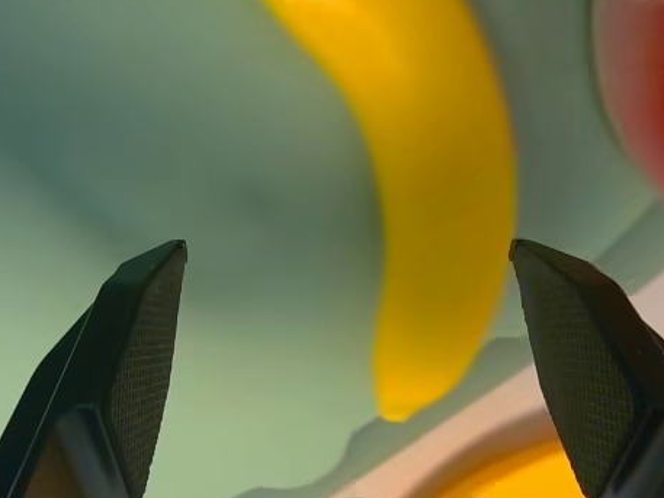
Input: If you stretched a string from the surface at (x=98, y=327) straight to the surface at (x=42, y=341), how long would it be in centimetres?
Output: 8.2 centimeters or so.
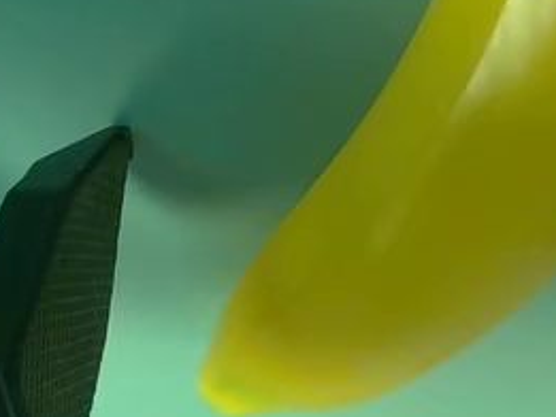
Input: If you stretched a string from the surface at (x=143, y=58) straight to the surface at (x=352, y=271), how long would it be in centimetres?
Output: 4.6 centimeters or so.
